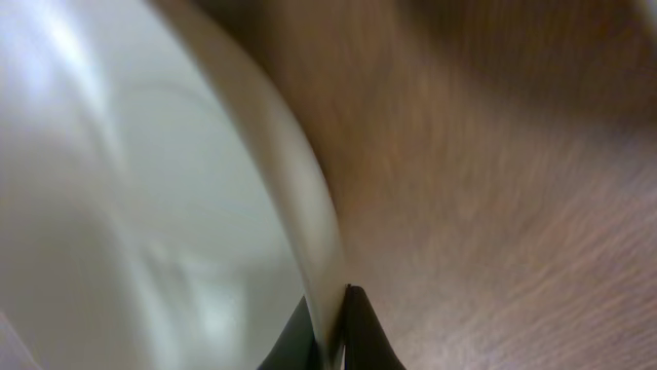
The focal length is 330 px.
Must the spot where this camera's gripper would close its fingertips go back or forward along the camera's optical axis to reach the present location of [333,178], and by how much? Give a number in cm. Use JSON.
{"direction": "forward", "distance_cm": 2.2}

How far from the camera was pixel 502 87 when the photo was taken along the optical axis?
9.0 cm

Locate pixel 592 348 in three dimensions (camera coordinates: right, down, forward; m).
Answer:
(0.086, 0.053, 0.106)

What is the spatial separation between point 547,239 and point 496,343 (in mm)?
46

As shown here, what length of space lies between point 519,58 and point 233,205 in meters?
0.11

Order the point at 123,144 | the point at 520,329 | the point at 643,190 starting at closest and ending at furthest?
the point at 643,190, the point at 520,329, the point at 123,144

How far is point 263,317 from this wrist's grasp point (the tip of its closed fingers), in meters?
0.07

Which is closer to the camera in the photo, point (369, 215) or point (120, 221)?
point (369, 215)

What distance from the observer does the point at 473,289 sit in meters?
0.11

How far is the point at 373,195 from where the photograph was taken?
0.378 feet

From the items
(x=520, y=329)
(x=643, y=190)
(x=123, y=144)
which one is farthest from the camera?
(x=123, y=144)

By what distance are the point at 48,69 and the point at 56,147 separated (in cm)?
3.7

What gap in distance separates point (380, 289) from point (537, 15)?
0.328 feet

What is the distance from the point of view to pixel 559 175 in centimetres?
9.1

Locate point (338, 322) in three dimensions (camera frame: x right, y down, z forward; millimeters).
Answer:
(3, 31, 74)

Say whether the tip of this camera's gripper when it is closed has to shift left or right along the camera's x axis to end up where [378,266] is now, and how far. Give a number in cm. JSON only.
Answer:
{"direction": "right", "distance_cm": 2.0}

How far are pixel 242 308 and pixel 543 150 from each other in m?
0.13

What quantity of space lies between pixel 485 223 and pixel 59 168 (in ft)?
0.62

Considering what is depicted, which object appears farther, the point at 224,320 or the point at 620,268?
the point at 224,320

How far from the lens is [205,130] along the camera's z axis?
4.89 inches

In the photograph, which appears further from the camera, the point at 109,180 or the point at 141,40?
the point at 109,180

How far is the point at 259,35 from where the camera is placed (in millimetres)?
108

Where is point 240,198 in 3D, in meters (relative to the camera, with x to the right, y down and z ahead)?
(-0.033, 0.006, 0.131)

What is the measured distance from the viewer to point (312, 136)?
11.4 centimetres

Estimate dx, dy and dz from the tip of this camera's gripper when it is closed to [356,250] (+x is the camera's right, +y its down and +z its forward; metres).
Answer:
(0.012, -0.010, 0.032)

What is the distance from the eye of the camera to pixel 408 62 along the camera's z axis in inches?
3.75

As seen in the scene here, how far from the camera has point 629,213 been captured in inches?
3.49
